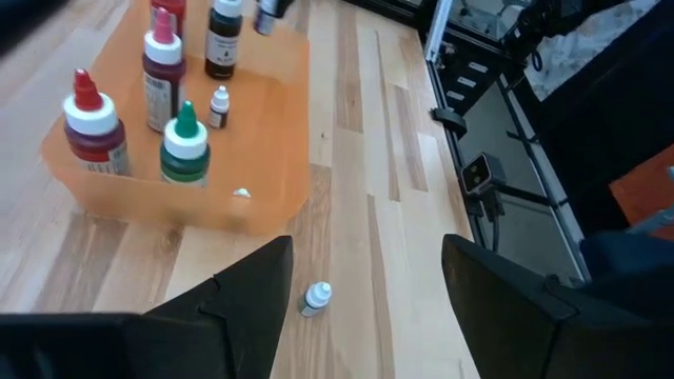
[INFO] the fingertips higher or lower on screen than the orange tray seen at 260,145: lower
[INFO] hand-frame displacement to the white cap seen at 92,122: left 16.7cm, up 2.4cm, forward 12.0cm
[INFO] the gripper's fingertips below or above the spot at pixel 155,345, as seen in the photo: above
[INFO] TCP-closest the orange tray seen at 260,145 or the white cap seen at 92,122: the white cap
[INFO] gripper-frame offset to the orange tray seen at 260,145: left 9.9cm, down 2.5cm, forward 28.0cm
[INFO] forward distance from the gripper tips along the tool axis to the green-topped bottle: 13.0cm
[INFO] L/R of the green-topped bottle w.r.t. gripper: left
